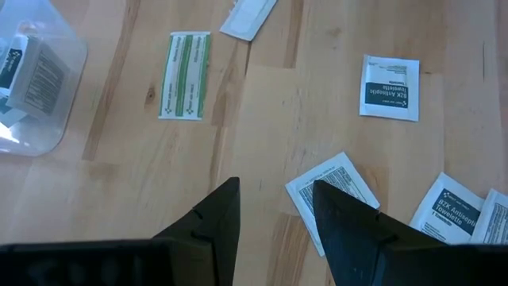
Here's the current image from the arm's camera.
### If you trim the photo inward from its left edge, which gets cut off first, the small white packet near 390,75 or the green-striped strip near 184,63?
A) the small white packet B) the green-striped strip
B

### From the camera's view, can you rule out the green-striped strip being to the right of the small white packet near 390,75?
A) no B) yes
B

